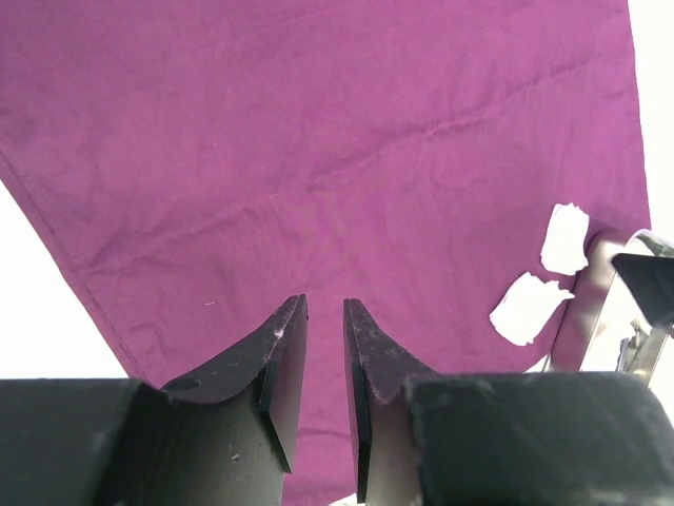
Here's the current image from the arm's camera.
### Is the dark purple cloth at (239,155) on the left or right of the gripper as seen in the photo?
Confirmed: left.

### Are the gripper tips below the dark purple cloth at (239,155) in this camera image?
Yep.

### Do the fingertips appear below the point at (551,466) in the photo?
Nope.

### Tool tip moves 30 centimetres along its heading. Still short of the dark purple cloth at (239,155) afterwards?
nope

